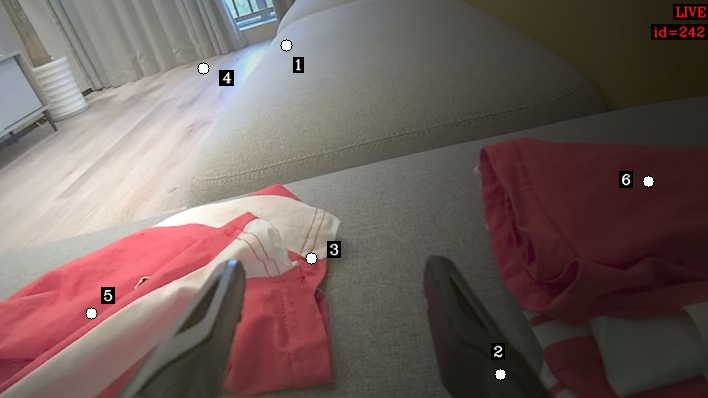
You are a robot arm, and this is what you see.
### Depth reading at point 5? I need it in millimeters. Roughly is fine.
Relative to the camera, point 5 sits at a depth of 215 millimeters.

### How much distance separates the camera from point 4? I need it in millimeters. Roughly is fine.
Looking through the camera, point 4 is about 3246 millimeters away.

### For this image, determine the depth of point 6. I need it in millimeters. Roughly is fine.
The range from the camera to point 6 is 208 millimeters.

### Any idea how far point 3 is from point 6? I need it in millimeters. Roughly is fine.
Point 3 and point 6 sit about 173 millimeters from each other.

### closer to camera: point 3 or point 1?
Of point 3 and point 1, the camera is closer to point 3.

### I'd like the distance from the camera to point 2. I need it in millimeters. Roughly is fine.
Relative to the camera, point 2 sits at a depth of 73 millimeters.

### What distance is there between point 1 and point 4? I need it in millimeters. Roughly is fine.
From point 1 to point 4 it is 2412 millimeters.

